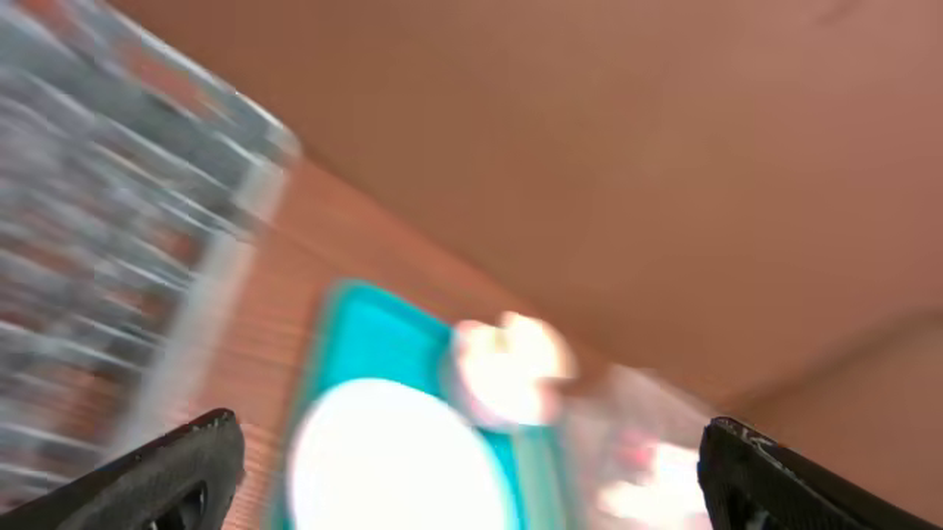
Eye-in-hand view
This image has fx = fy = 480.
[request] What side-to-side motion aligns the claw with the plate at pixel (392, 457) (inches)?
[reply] 2.6 to the left
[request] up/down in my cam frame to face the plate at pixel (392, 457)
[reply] down
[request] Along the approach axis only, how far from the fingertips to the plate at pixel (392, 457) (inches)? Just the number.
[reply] 8.4
